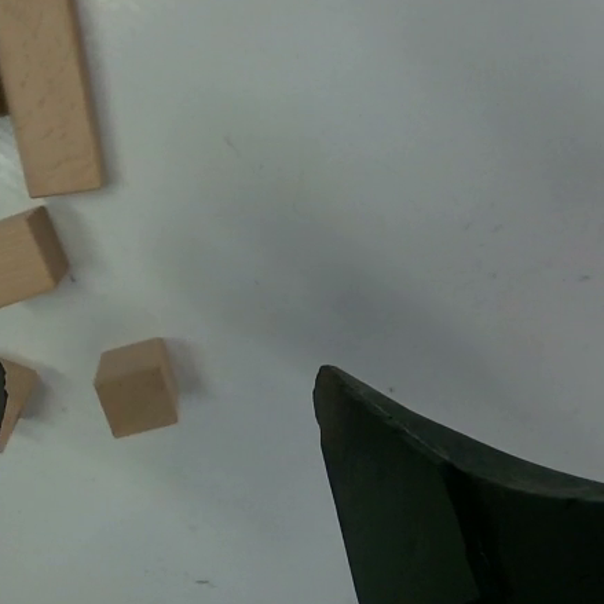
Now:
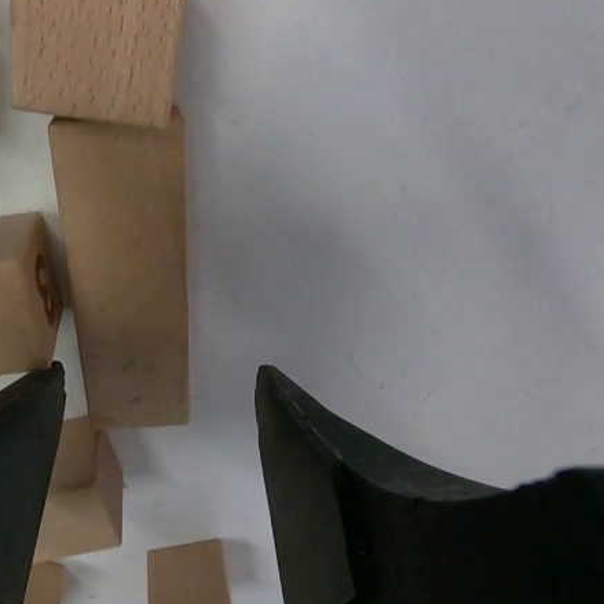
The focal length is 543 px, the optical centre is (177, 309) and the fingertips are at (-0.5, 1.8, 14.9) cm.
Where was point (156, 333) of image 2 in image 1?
[64, 101]
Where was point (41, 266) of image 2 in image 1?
out of view
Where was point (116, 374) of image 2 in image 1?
[40, 140]
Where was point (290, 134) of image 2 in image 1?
out of view
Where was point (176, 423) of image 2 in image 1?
[93, 188]
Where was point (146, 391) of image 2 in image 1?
[64, 153]
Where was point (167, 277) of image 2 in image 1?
[64, 53]
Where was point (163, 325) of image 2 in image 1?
[68, 95]
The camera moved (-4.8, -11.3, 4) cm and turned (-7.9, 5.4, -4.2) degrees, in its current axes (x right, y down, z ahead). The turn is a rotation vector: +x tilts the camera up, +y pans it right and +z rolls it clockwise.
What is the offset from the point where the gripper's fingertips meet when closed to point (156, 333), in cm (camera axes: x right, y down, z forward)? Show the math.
Same point in image 1: (64, 101)
Lens distortion: small
With the camera's turn undone = (64, 101) rotated by (7.9, -5.4, 4.2) degrees = (20, -7)
Shift in y = -7 - 333 = -340 px
Pixels from centre = -7 - 309 = -316 px
Depth = (focal length × move down - pixels from centre × move ahead) / shift = (543 × (-11.3) - (-316) × 4) / (-340) = (-6135.9 - (-1264)) / (-340) = -4871.9 / (-340) = 14.3 cm
Right of the camera = (x - centre x) × depth / focal length = (156 - 177) × 14.3 / 543 = -0.6 cm
Down from the camera = (y - centre y) × depth / focal length = (333 - 309) × 14.3 / 543 = 0.6 cm
Offset = (right, down, depth) - fingertips = (-0.6, 0.6, 14.3) - (-0.5, 1.8, 14.9) = (-0.1, -1.2, -0.6) cm
Is that point where the fingertips would close? maybe
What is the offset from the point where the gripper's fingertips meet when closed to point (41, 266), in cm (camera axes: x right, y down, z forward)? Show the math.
Same point in image 1: out of view, so can't triangulate
Depth ≈ 13.4 cm
Right of the camera = (x - centre x) × depth / focal length = (41 - 177) × 13.4 / 543 = -3.4 cm
Down from the camera = (y - centre y) × depth / focal length = (266 - 309) × 13.4 / 543 = -1.1 cm
Offset = (right, down, depth) - fingertips = (-3.4, -1.1, 13.4) - (-0.5, 1.8, 14.9) = (-2.9, -2.9, -1.5) cm
Is that point where the fingertips would close? no
